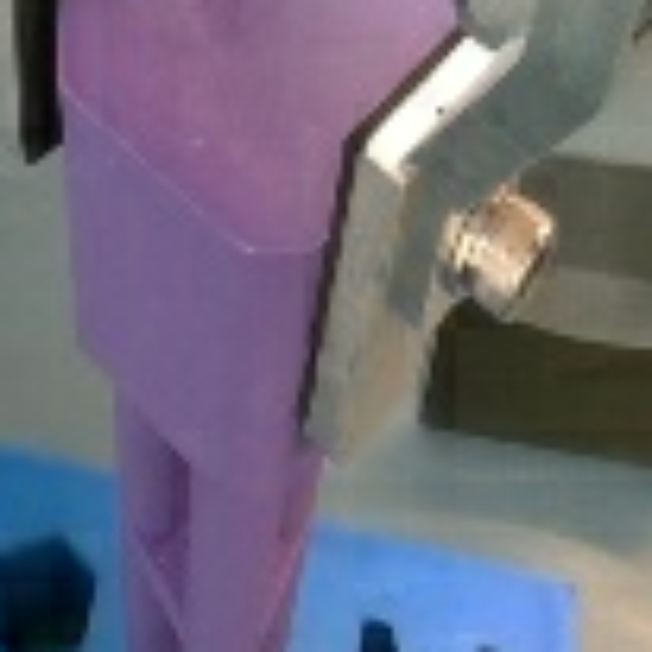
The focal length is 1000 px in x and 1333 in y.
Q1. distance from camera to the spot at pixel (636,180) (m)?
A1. About 0.492 m.

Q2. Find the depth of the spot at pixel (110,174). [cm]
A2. It's about 14.3 cm away.

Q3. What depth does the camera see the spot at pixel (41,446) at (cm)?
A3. The spot at pixel (41,446) sits about 43.6 cm away.

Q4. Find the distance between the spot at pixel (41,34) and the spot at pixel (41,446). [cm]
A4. It's about 29.9 cm.

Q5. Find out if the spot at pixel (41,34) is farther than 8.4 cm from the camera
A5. yes

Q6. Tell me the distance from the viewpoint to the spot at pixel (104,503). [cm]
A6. That's 36.8 cm.

